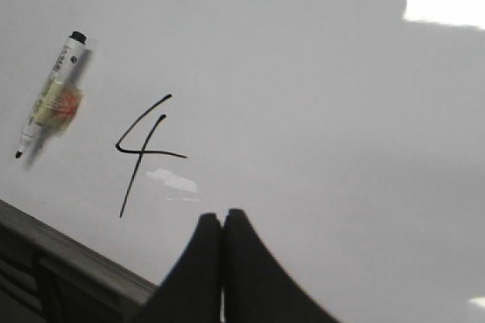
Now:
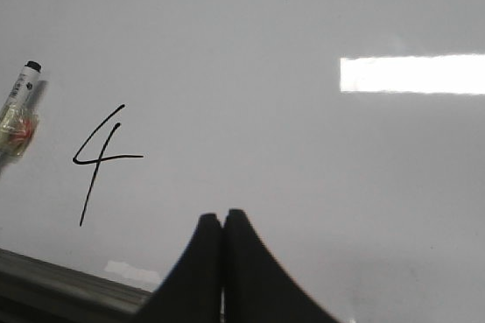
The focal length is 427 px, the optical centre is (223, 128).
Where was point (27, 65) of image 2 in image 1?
[72, 36]
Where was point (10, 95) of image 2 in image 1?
[54, 69]
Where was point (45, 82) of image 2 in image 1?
[90, 52]
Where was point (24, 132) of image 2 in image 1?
[67, 108]
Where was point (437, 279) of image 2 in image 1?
out of view
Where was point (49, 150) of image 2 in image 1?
[92, 129]
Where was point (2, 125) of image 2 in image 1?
[45, 101]
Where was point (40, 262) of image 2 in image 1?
[81, 246]
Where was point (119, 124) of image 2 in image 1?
[164, 116]
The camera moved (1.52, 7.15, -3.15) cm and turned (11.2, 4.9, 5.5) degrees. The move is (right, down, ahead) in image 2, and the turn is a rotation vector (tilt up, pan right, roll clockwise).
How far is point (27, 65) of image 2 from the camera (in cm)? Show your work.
Same point in image 1: (72, 36)
Lens distortion: small
With the camera's turn undone = (72, 36) rotated by (-11.2, -4.9, -5.5) degrees = (29, 136)
Disparity in y = 136 - 65 = 71 px
Pixels from centre = 136 - 128 = 8 px
Depth = (focal length · move down - pixels from centre · move ahead) / disparity = (427 · 7.15 - 8 · (-3.15)) / 71 = (3053.05 - (-25.2)) / 71 = 3078.25 / 71 = 43.4 cm
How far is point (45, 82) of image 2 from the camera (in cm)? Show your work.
Same point in image 1: (90, 52)
Lens distortion: small
With the camera's turn undone = (90, 52) rotated by (-11.2, -4.9, -5.5) degrees = (48, 150)
Disparity in y = 150 - 82 = 68 px
Pixels from centre = 150 - 128 = 22 px
Depth = (focal length · move down - pixels from centre · move ahead) / disparity = (427 · 7.15 - 22 · (-3.15)) / 68 = (3053.05 - (-69.3)) / 68 = 3122.35 / 68 = 45.9 cm
